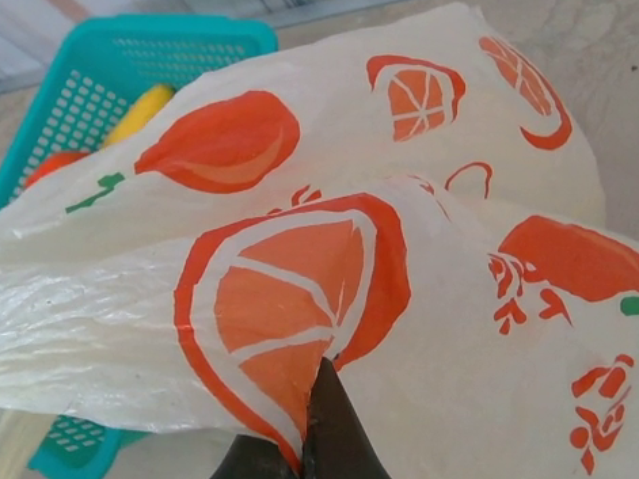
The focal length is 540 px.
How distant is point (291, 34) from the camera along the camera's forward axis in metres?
0.527

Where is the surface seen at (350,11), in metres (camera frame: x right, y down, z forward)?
(0.030, -0.222, 0.507)

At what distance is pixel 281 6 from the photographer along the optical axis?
556mm

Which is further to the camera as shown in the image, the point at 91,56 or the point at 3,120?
the point at 3,120

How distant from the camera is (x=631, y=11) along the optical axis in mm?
390

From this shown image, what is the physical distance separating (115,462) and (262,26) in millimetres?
382

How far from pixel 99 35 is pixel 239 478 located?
0.520 meters

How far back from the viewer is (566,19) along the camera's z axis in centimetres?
41.0

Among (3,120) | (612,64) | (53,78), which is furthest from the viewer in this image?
(3,120)

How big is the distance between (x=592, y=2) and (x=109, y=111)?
0.453 meters

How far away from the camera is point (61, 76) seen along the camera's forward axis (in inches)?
19.62

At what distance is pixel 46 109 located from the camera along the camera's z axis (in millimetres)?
494

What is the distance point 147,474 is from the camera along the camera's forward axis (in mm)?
446

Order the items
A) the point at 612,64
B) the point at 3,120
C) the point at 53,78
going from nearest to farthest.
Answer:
1. the point at 612,64
2. the point at 53,78
3. the point at 3,120

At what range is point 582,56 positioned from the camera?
394 millimetres

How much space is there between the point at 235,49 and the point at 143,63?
0.141 m

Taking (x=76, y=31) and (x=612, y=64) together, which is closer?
(x=612, y=64)

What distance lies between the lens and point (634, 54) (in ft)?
1.240

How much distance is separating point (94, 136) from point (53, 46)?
0.781ft

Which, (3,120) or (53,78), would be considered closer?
(53,78)

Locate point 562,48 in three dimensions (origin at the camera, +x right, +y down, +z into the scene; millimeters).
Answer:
(184, -145, 403)

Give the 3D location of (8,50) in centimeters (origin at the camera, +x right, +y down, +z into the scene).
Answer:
(-42.7, -25.8, 69.6)

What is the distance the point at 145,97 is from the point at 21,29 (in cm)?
28.3
